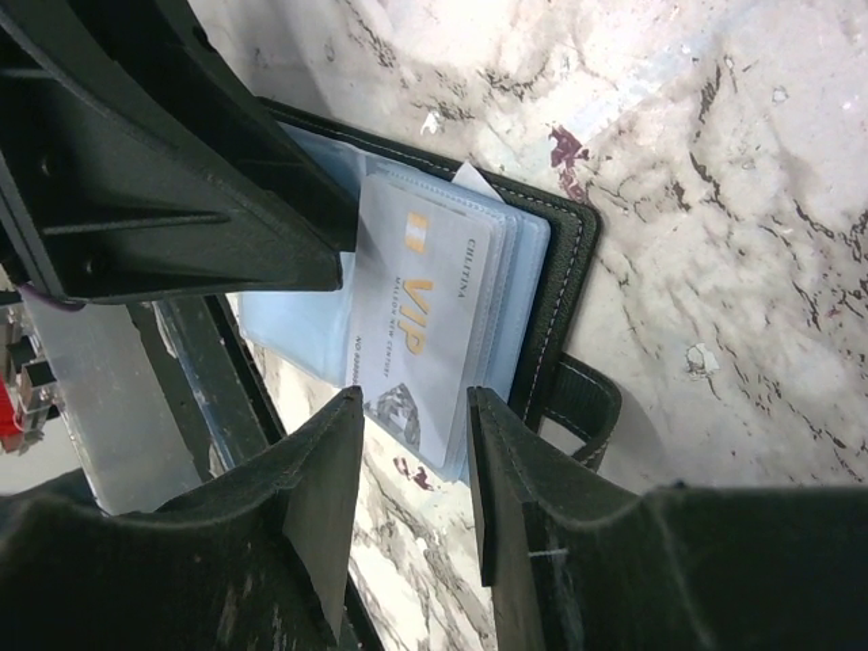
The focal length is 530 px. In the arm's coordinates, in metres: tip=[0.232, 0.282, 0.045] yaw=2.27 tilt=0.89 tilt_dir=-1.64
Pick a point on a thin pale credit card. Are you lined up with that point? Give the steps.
Thin pale credit card: at (423, 250)
Where the gripper would land if it went straight down: (457, 380)
Gap right in the picture ≈ -0.013 m
Gap up in the picture ≈ 0.038 m
Picture right, in the arm's axes = (cos(yaw), sin(yaw)) = (cos(2.27), sin(2.27)) = (-0.644, 0.765)
Picture up, in the arm's axes = (-sin(yaw), cos(yaw)) = (-0.765, -0.644)
Move = gap right × picture right + gap up × picture up = -0.013 × (-0.644, 0.765) + 0.038 × (-0.765, -0.644) = (-0.021, -0.034) m
New position = tip + move = (0.232, 0.282) + (-0.021, -0.034) = (0.211, 0.248) m
Length of the move = √((-0.021)² + (-0.034)²) = 0.040 m
Lined up (within 0.02 m)? 0.040 ≥ 0.02, so no
